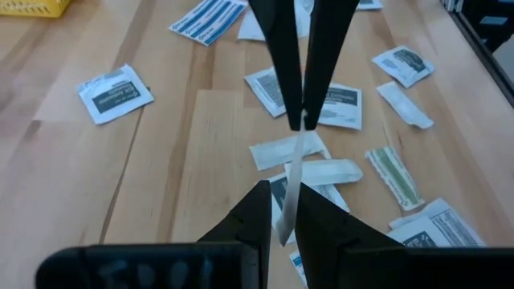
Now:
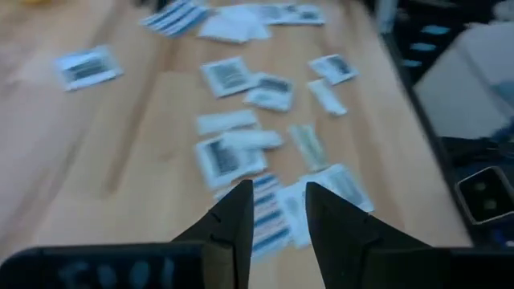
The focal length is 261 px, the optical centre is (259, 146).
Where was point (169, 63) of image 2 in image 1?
[209, 77]
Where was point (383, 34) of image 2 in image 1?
[455, 12]
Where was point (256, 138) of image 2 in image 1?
[328, 170]
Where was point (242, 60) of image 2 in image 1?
hidden
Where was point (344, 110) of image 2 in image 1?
[429, 122]
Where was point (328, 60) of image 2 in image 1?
[396, 55]
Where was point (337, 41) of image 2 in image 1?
[401, 28]
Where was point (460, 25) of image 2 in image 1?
out of view
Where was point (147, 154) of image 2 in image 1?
[199, 204]
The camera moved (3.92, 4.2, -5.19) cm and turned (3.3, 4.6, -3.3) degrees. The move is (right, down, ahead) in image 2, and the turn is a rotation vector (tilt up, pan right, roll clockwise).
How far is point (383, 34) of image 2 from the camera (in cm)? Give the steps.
Match in image 1: (455, 12)
Lens distortion: small
Corrected for the turn = (455, 12) rotated by (-3.3, -4.6, 3.3) degrees = (426, 47)
Parallax in x = 426 - 383 = 43 px
Pixels from centre = 426 - 259 = 167 px
Depth = (focal length * move right - pixels from centre * move ahead) / parallax = (261 * 3.92 - 167 * (-5.19)) / 43 = (1023.12 - (-866.73)) / 43 = 1889.85 / 43 = 43.9 cm
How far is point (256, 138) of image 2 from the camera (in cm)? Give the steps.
Match in image 1: (328, 170)
Lens distortion: small
Corrected for the turn = (328, 170) rotated by (-3.3, -4.6, 3.3) degrees = (305, 188)
Parallax in y = 188 - 138 = 50 px
Pixels from centre = 188 - 146 = 42 px
Depth = (focal length * move down - pixels from centre * move ahead) / parallax = (261 * 4.2 - 42 * (-5.19)) / 50 = (1096.2 - (-217.98)) / 50 = 1314.18 / 50 = 26.3 cm
